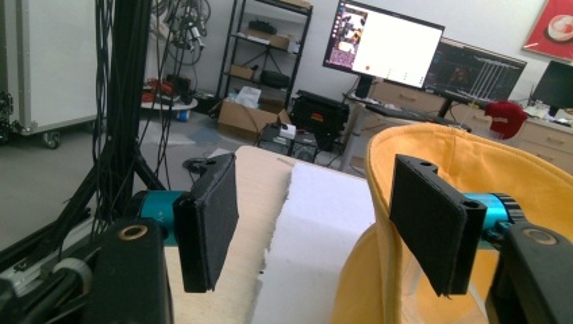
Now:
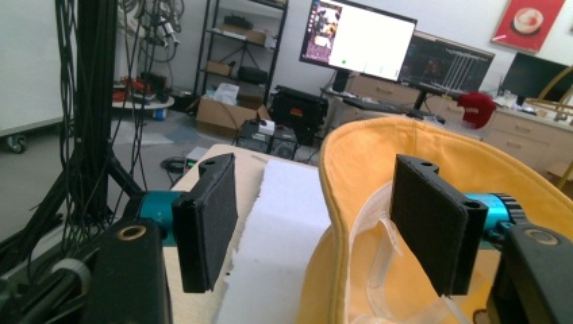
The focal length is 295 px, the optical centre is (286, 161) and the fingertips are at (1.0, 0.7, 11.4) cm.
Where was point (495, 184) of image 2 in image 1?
[538, 194]
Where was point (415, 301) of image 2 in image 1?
[448, 311]
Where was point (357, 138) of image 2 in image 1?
[397, 143]
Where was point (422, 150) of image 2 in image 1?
[460, 158]
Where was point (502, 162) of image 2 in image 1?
[546, 172]
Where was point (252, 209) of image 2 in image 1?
[281, 211]
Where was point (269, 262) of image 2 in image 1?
[300, 263]
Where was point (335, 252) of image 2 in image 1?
[382, 253]
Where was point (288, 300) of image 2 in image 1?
[320, 302]
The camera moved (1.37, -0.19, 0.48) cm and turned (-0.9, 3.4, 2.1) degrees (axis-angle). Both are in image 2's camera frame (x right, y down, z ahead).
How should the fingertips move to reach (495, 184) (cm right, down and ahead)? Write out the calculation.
Match in image 1: (538, 194)
Lens distortion: small
With the camera's turn undone = (538, 194) rotated by (0.9, -3.4, -2.1) degrees = (510, 179)
Disparity in x = 510 - 495 = 15 px
Pixels from centre = 510 - 286 = 224 px
Depth = (focal length * move right - pixels from centre * move ahead) / disparity = (295 * 1.37 - 224 * 0.48) / 15 = (404.15 - 107.52) / 15 = 296.63 / 15 = 19.8 cm
Right of the camera = (x - centre x) * depth / focal length = (495 - 286) * 19.8 / 295 = 14.0 cm
Down from the camera = (y - centre y) * depth / focal length = (184 - 161) * 19.8 / 295 = 1.5 cm
From the fingertips = (right, down, depth) - fingertips = (14.0, 1.5, 19.8) - (1.0, 0.7, 11.4) = (13.0, 0.8, 8.4) cm
Is that point where the fingertips would close? no
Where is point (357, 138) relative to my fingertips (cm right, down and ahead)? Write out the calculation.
Match in image 1: (397, 143)
Lens distortion: small
With the camera's turn undone = (397, 143) rotated by (0.9, -3.4, -2.1) degrees = (377, 135)
Disparity in x = 377 - 357 = 20 px
Pixels from centre = 377 - 286 = 91 px
Depth = (focal length * move right - pixels from centre * move ahead) / disparity = (295 * 1.37 - 91 * 0.48) / 20 = (404.15 - 43.68) / 20 = 360.47 / 20 = 18.0 cm
Right of the camera = (x - centre x) * depth / focal length = (357 - 286) * 18.0 / 295 = 4.3 cm
Down from the camera = (y - centre y) * depth / focal length = (138 - 161) * 18.0 / 295 = -1.4 cm
From the fingertips = (right, down, depth) - fingertips = (4.3, -1.4, 18.0) - (1.0, 0.7, 11.4) = (3.3, -2.1, 6.6) cm
Is that point where the fingertips would close? no
